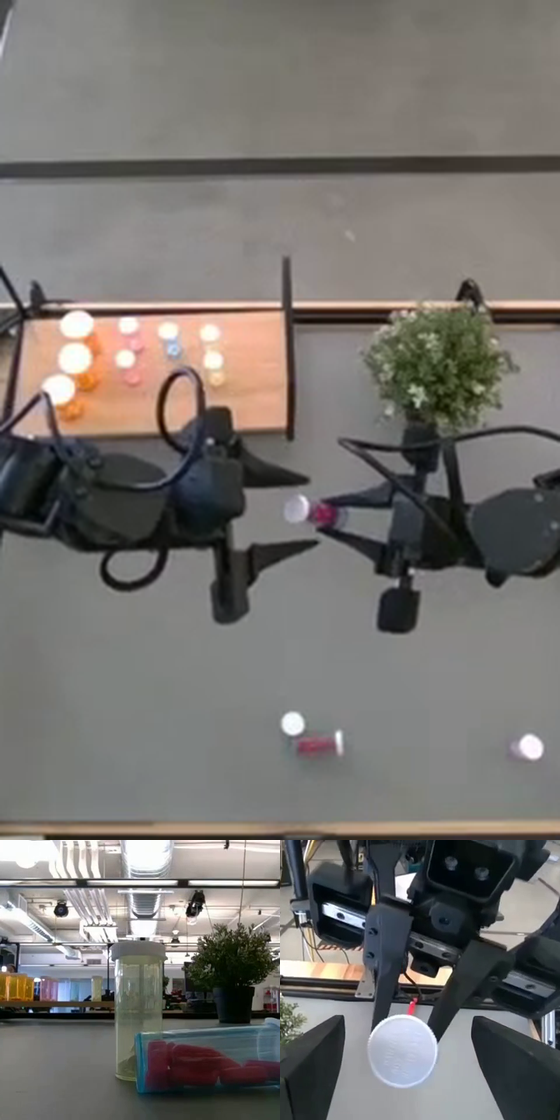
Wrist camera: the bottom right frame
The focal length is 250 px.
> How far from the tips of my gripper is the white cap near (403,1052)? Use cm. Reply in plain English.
Right now, the white cap near (403,1052) is 1.7 cm from the gripper tips.
